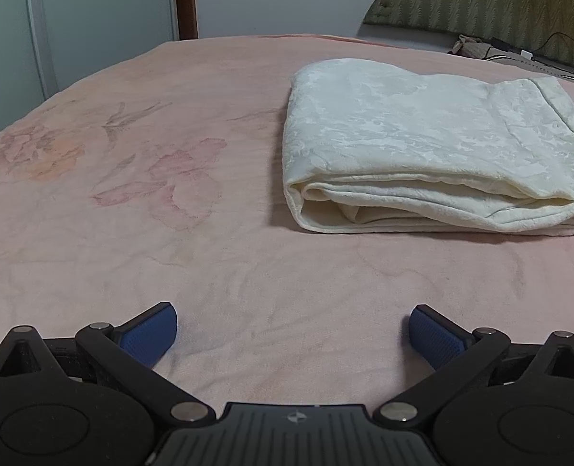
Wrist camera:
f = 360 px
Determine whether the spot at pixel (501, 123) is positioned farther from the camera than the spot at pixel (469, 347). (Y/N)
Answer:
Y
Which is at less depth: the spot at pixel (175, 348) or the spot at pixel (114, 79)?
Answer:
spot at pixel (175, 348)
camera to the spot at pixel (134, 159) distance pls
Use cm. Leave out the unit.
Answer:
23.2
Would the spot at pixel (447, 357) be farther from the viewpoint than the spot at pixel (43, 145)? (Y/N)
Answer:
N
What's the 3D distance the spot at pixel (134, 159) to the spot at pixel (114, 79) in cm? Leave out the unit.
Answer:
25.1
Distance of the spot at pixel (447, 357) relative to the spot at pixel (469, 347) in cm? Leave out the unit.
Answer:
1.4
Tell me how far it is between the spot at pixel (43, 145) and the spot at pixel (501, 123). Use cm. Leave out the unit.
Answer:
39.0
